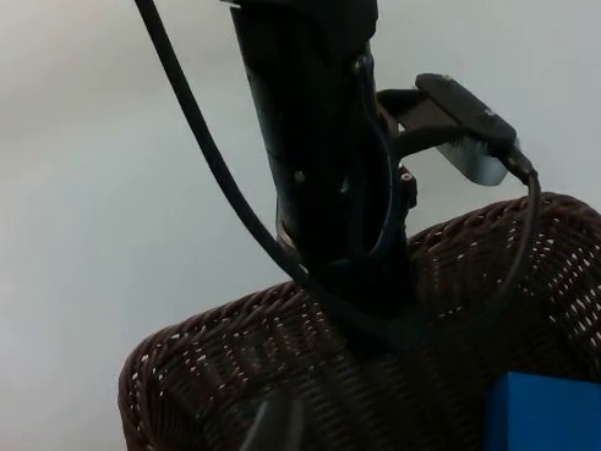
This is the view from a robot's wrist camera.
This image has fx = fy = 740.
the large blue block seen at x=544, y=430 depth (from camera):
0.380 meters
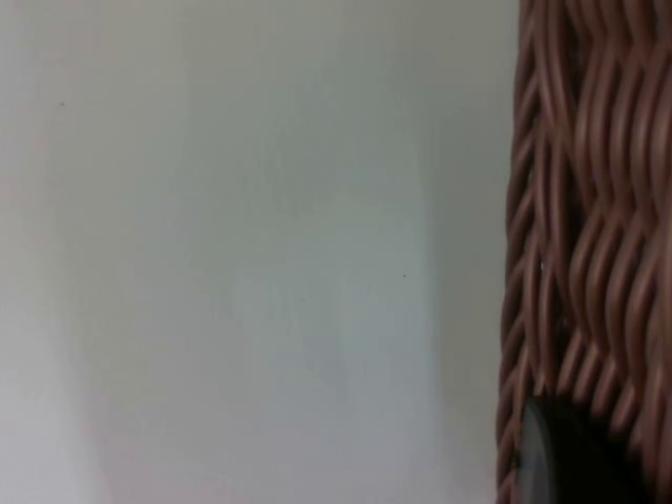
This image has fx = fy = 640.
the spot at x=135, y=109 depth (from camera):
0.200 meters
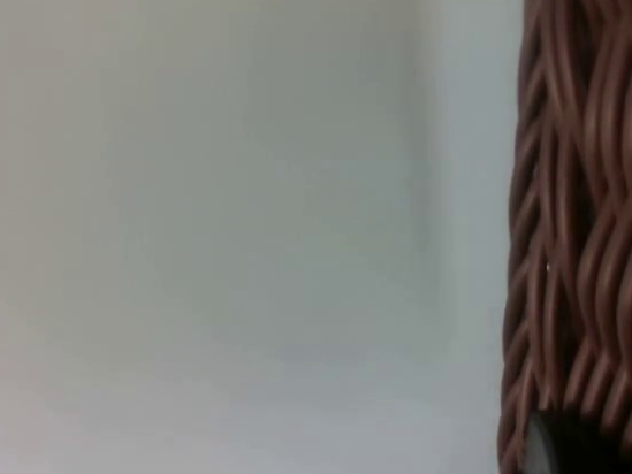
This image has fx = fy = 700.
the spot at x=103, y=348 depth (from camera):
0.300 meters
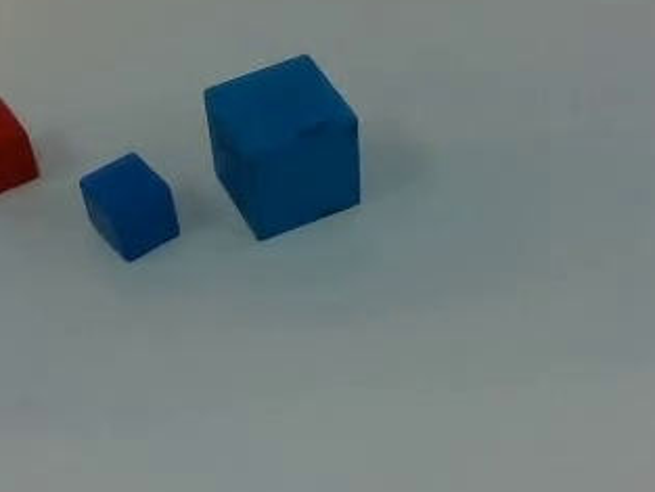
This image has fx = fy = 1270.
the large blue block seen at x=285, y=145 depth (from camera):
0.518 meters
